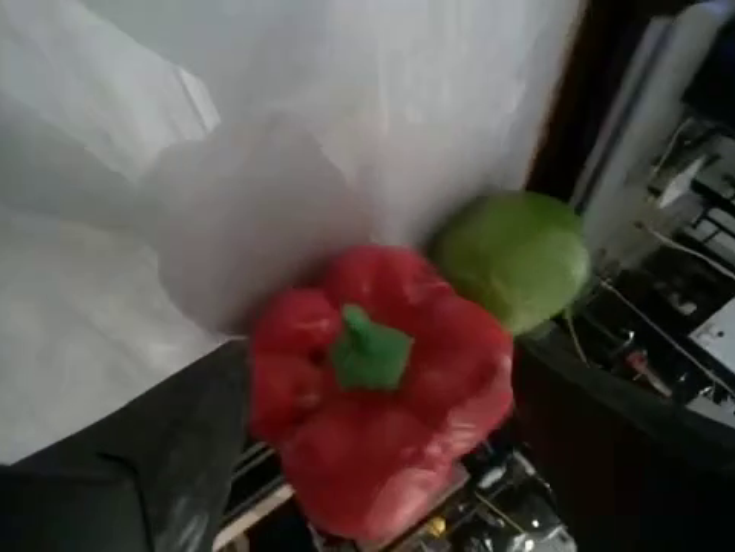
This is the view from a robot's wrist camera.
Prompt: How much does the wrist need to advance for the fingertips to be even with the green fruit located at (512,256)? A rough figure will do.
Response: 0.06 m

